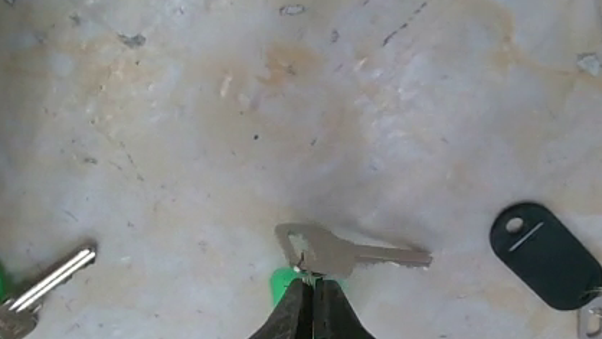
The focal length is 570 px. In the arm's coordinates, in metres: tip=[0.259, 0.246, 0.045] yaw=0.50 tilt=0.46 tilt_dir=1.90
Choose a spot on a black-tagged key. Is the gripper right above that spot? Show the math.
Black-tagged key: pixel (530, 241)
Going straight down, the gripper lands at: (311, 248)
Offset right in the picture: about 0.072 m
Offset up in the picture: about -0.004 m
Picture right, in the arm's axes = (cos(yaw), sin(yaw)) = (cos(0.50), sin(0.50)) = (0.878, 0.479)
Picture up, in the arm's axes = (-sin(yaw), cos(yaw)) = (-0.479, 0.878)
Move = offset right * picture right + offset up * picture up = 0.072 * (0.878, 0.479) + (-0.004) * (-0.479, 0.878) = (0.065, 0.031) m
Target = tip + move = (0.259, 0.246) + (0.065, 0.031) = (0.324, 0.277) m
Length of the move = sqrt(0.065^2 + 0.031^2) = 0.072 m
Lined up (within 0.02 m)? 0.072 >= 0.02, so no
